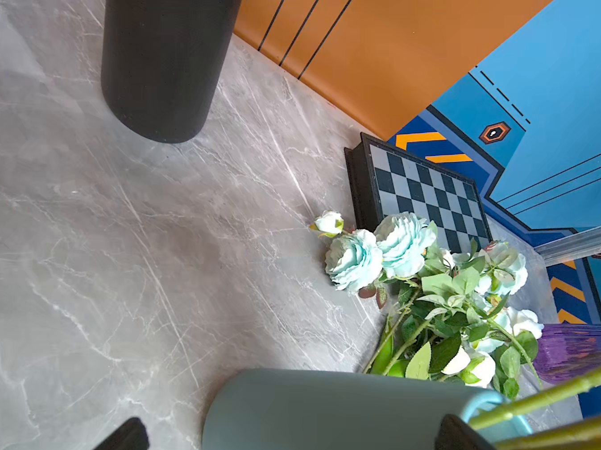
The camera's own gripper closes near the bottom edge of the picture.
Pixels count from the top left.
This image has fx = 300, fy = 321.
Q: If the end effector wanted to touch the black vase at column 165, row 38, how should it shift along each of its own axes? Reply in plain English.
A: It needs 94 millimeters left, 126 millimeters up and 203 millimeters forward.
